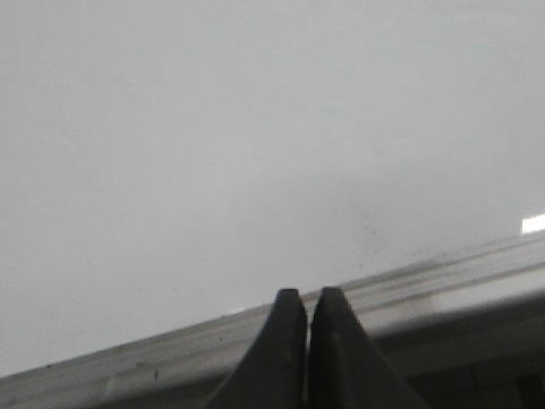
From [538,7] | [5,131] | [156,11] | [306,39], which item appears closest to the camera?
[538,7]

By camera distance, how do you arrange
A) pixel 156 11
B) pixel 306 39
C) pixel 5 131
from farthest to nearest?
pixel 5 131 → pixel 156 11 → pixel 306 39

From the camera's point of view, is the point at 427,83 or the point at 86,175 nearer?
the point at 427,83

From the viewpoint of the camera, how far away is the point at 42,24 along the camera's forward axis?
0.24 meters

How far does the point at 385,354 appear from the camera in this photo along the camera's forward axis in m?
0.19

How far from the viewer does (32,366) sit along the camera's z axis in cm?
23.8

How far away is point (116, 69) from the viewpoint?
0.23m

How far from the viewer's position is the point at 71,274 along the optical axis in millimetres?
232

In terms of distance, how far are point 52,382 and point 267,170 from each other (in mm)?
119

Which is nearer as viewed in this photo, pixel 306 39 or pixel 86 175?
pixel 306 39

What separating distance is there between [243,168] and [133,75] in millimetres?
61

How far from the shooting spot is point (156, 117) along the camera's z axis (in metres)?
0.22

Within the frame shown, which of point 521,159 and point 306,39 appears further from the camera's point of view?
point 306,39

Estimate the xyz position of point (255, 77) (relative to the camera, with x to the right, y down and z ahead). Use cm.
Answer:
(-0.6, -4.8, 20.8)

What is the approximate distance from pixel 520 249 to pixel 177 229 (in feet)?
0.40

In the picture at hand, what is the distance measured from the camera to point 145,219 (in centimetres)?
22.2

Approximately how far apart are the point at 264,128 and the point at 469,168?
0.07 m

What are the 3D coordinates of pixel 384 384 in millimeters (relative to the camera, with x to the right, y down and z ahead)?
(16, 25, 79)

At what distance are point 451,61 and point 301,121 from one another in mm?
56

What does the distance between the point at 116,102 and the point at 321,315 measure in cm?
15.8

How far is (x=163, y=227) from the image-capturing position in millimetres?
220

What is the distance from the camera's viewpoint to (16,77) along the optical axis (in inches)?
9.56

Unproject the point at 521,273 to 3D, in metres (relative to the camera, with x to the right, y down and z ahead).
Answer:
(0.079, 0.022, 0.174)
